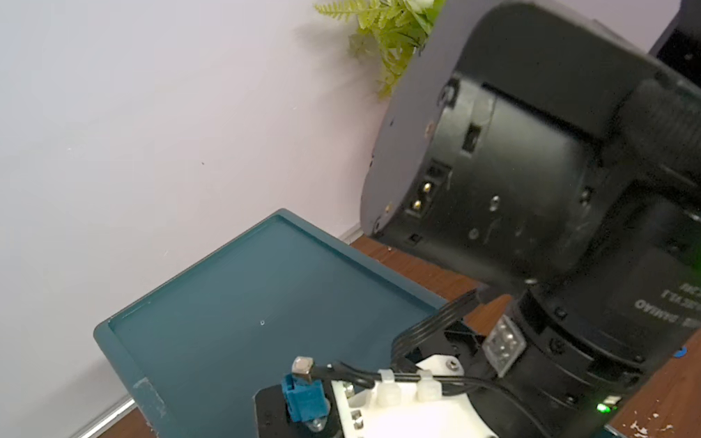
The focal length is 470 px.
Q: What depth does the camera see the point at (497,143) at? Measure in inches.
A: Its depth is about 4.6 in.
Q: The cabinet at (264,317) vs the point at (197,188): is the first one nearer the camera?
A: Yes
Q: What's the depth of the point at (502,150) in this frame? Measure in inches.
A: Its depth is about 4.6 in.
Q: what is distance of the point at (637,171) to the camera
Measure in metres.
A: Its depth is about 0.123 m.
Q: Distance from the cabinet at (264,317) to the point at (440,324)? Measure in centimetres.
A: Roughly 14.8 cm.
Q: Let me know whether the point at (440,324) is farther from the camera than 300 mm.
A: No
